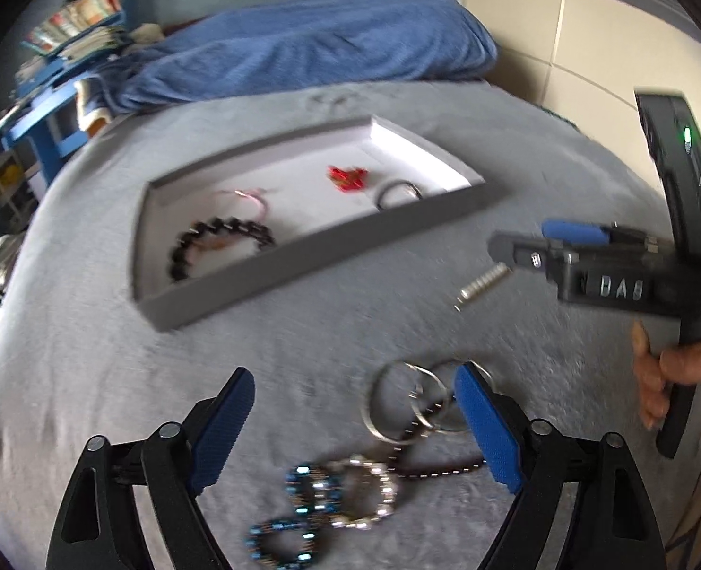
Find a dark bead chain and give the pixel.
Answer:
(431,472)

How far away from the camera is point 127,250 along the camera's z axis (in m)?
0.229

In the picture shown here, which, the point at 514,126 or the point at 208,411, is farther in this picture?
the point at 514,126

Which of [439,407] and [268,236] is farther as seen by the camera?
[268,236]

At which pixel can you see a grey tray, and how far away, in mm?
(308, 259), 194 mm

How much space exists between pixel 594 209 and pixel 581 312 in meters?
0.225

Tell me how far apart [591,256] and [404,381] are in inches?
4.54

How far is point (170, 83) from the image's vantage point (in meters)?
0.575

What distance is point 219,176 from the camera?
0.957 feet

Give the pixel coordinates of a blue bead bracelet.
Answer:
(303, 482)

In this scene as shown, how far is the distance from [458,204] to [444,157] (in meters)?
0.070

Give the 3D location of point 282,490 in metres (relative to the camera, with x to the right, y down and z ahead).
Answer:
(-0.035, 0.102, 0.116)

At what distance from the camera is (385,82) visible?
0.705 meters

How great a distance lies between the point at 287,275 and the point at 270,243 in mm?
36

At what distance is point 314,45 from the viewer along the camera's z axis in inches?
25.14

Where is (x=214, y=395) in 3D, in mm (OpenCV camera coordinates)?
(-79, 64, 148)

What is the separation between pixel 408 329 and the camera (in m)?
0.177

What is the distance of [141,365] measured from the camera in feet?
0.510

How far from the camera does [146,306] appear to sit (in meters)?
0.148

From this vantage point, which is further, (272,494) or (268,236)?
(268,236)
